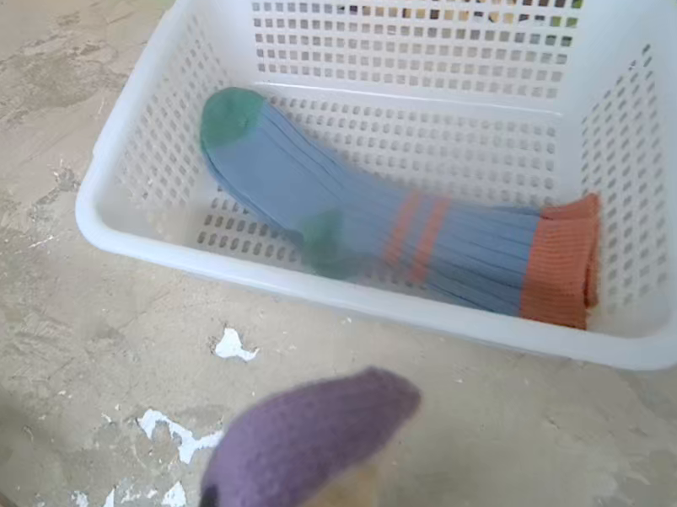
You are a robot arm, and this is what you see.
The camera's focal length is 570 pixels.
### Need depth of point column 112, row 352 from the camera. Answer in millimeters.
~409 millimeters.

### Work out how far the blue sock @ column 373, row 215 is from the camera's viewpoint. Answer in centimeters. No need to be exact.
~43 centimeters.

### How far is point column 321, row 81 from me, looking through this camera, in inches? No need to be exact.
~20 inches.

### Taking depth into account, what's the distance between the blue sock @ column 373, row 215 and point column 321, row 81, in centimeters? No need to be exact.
~14 centimeters.

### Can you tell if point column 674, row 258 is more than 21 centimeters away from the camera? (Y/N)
Y.

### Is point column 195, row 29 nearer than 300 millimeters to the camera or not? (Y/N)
N.

